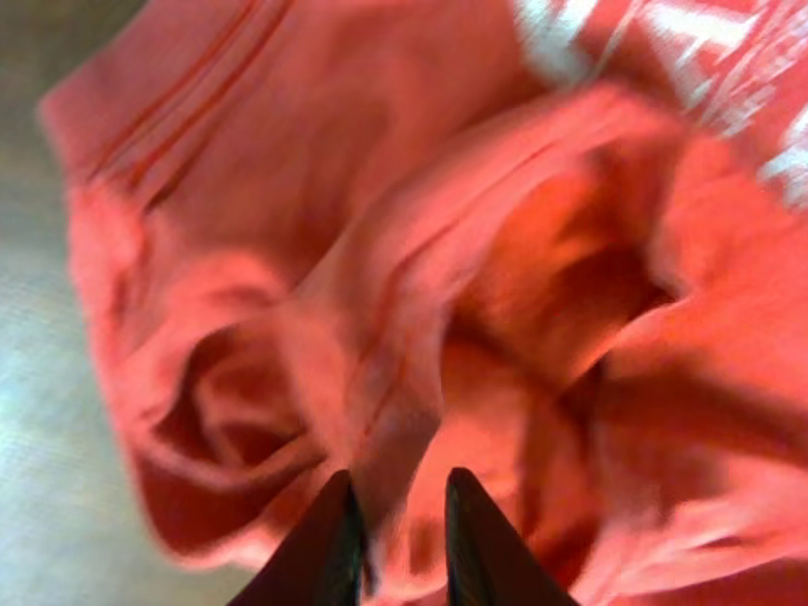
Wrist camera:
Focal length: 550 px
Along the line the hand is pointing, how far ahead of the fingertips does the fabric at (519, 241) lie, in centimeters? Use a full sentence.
Ignoring sideways offset, the fabric at (519, 241) is ahead of the fingertips along the approach axis by 5.6 cm.
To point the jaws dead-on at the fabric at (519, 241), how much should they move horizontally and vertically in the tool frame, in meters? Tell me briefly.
The gripper should go 0.028 m right and 0.027 m up.
